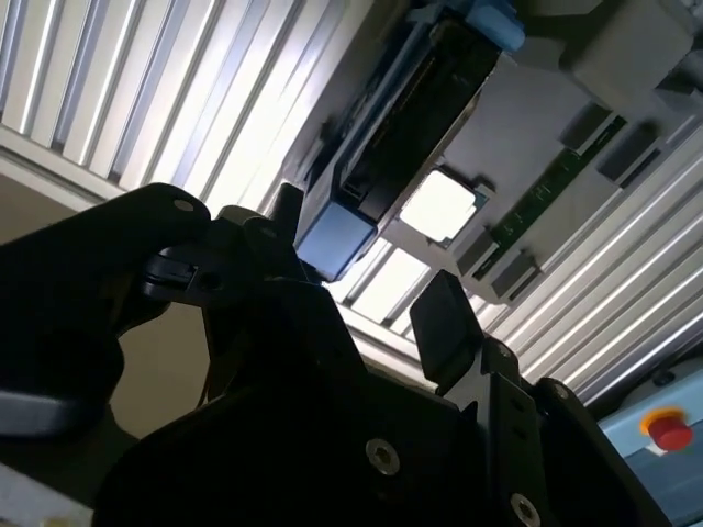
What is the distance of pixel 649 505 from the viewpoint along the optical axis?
85 mm

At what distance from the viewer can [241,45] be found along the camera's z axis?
0.870 ft

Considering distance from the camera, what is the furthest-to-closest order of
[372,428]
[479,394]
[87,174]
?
[87,174] > [479,394] > [372,428]

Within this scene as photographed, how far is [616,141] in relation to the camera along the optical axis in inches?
11.01

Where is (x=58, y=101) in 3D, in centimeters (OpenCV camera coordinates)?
(-19.2, -10.6, 28.3)

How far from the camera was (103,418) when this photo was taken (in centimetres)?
6.3

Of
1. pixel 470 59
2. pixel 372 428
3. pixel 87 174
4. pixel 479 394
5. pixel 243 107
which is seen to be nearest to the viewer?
pixel 372 428

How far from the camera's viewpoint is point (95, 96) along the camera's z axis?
0.28m

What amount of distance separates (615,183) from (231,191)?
0.856ft

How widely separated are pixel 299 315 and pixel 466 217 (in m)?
0.24

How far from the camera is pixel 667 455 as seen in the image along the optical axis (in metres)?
0.40

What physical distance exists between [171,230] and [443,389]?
3.21 inches

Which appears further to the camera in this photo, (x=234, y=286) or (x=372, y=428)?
(x=234, y=286)

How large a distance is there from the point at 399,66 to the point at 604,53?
0.07 metres

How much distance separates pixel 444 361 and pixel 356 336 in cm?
25.8

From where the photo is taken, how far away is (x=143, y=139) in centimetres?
29.5

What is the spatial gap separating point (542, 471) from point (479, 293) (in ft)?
0.91

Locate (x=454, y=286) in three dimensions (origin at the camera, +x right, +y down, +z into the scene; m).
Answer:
(0.034, 0.008, 0.143)

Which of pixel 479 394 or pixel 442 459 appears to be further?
pixel 479 394

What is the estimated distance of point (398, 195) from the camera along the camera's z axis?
15.2cm

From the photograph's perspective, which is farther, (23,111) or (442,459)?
(23,111)

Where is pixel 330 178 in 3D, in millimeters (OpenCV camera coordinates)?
(-8, -32, 164)

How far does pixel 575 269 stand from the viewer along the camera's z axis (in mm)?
344
